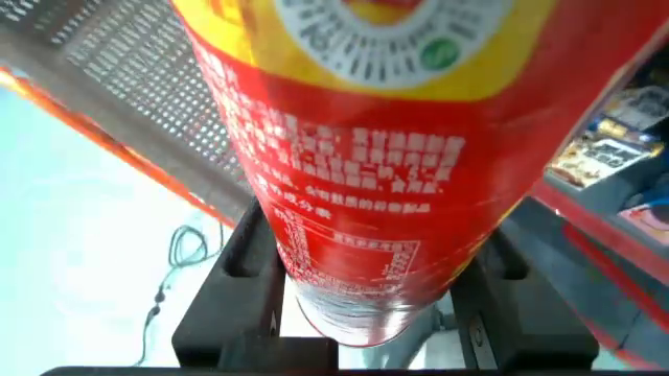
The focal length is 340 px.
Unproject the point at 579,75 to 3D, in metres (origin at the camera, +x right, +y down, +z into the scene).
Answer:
(0.026, -0.013, 0.037)

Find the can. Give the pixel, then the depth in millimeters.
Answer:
(366,156), 43 millimeters

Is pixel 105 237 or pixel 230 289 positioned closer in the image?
pixel 230 289

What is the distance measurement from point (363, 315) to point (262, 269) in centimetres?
3.0

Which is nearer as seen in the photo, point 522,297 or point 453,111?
point 453,111

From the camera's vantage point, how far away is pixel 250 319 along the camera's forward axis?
0.228ft

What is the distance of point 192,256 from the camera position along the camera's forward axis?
45.02 inches

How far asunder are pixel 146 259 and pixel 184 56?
94.5 centimetres

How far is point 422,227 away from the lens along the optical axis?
54 mm

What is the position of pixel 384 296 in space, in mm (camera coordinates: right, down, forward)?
(11, 23, 78)

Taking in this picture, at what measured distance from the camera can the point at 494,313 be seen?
0.072 m

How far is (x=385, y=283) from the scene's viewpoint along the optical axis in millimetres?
72

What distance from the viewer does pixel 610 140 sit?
51.5 centimetres

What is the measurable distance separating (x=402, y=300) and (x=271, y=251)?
3.5 centimetres

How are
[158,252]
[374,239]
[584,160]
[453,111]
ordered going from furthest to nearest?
[158,252]
[584,160]
[374,239]
[453,111]

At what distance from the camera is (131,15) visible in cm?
42.1

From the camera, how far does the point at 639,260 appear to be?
0.651 m

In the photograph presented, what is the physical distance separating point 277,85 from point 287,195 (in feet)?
0.067
